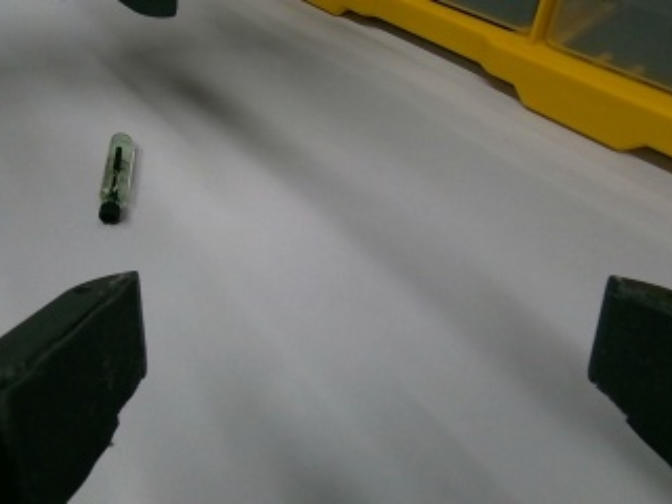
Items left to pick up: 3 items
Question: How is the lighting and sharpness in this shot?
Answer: The lighting is dim with soft shadows, and the image looks a bit soft and grainy.

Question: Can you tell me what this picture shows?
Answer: A small clear, greenish tube-like object with a dark end lies on a pale surface between two dark gripper jaws, with part of a yellow-framed object with clear panels at the top right.

Question: If I'm looking through this camera, how far away is the spot at pixel (x=330, y=137)? Use a full sentence.
Answer: From the viewpoint of this photo, the spot at pixel (x=330, y=137) is 21.8 centimetres away.

Question: How far into the scene is the tube at (x=116, y=177), counting from the camera? Use a full sentence.
Answer: From the viewpoint of this photo, the tube at (x=116, y=177) is 19.8 centimetres away.

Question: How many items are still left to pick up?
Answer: 3 items

Question: Going by depth from the camera, is the spot at pixel (x=284, y=416) the nearer one relative to the spot at pixel (x=259, y=127)?
Answer: yes

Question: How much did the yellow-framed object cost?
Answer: I can't tell from the photo.

